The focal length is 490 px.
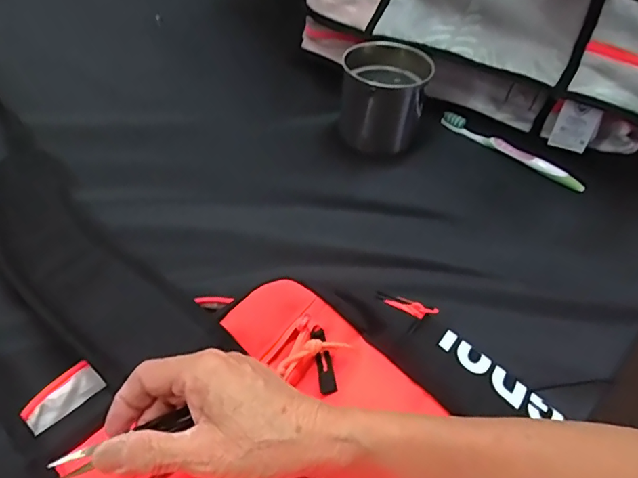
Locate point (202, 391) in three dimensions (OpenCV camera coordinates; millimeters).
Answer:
(-64, 84, 272)

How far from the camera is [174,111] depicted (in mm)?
635

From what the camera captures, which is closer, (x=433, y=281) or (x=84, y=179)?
(x=433, y=281)

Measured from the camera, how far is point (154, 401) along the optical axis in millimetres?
302

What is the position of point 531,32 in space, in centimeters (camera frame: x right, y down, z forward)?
(24.5, -23.8, 56.8)

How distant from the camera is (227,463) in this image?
0.843 feet

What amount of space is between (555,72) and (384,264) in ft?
0.994

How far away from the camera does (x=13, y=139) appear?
57.9 centimetres

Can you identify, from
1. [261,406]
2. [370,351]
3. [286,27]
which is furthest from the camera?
[286,27]

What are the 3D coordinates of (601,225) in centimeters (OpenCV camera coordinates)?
(30.9, -1.5, 53.8)

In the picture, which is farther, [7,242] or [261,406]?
[7,242]

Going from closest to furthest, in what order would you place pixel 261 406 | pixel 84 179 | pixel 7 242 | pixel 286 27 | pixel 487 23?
pixel 261 406
pixel 7 242
pixel 84 179
pixel 487 23
pixel 286 27

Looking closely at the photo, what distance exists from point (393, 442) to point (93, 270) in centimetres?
27.0

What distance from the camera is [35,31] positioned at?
29.96 inches

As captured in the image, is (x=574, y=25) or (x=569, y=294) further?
(x=574, y=25)

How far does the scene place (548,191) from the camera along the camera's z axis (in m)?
0.580

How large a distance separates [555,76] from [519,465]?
43.8 centimetres

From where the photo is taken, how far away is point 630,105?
0.534m

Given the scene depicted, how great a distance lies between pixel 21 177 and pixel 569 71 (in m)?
0.598

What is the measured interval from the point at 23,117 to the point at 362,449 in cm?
58.3

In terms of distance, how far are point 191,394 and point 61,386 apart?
0.434ft

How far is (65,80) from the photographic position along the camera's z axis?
67.7 centimetres

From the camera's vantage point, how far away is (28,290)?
389 millimetres
